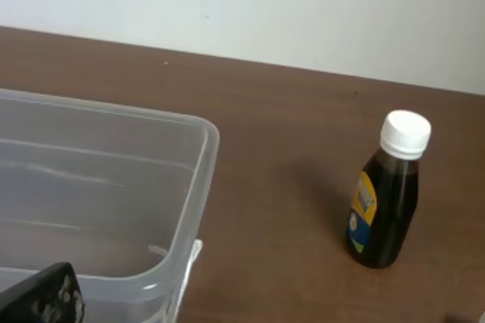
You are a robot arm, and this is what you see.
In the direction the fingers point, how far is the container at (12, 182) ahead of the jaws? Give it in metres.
0.179 metres
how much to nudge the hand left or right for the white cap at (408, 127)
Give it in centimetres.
Right 6.5 centimetres
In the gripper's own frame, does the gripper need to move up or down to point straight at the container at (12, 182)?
Down
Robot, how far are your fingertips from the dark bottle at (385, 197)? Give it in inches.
8.8 inches
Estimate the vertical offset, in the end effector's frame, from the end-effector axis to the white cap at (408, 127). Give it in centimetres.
Down 5.7 centimetres
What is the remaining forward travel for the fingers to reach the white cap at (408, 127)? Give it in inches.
7.6 inches
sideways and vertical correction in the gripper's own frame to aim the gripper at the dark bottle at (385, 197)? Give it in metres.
Right 0.053 metres and down 0.106 metres
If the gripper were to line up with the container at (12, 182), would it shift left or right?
Left
